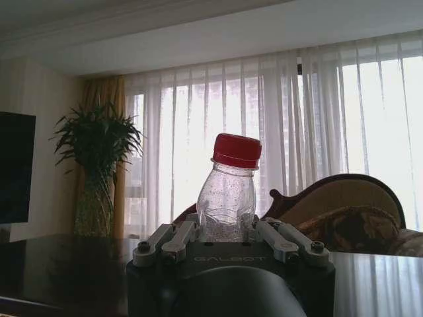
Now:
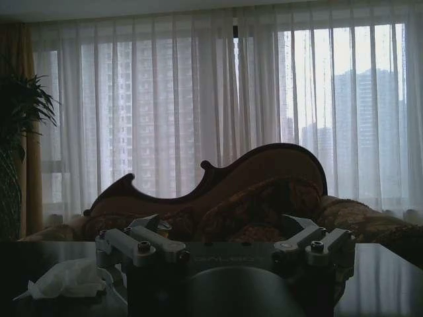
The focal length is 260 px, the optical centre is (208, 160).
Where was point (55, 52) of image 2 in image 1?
[142, 95]
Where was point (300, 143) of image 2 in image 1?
[371, 174]
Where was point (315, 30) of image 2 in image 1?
[382, 62]
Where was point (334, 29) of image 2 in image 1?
[404, 59]
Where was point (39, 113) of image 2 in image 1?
[129, 145]
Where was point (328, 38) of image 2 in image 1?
[398, 69]
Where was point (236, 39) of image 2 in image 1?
[301, 76]
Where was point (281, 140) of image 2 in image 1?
[349, 171]
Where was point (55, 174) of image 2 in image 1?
[135, 199]
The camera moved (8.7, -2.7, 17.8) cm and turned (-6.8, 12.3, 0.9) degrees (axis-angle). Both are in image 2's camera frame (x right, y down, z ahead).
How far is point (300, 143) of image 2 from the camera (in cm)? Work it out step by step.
Same point in image 1: (371, 174)
Lens distortion: small
Without the rotation = (371, 174) rotated by (6.8, -12.3, -0.9) degrees = (302, 141)
Parallax in x = 302 - 300 = 2 px, too small to triangulate
Depth ≈ 231.2 cm
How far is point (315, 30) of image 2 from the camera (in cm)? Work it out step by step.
Same point in image 1: (382, 62)
Lens distortion: small
Without the rotation = (382, 62) rotated by (6.8, -12.3, -0.9) degrees = (315, 36)
Parallax in y = 36 - 30 = 6 px, too small to triangulate
Depth ≈ 233.3 cm
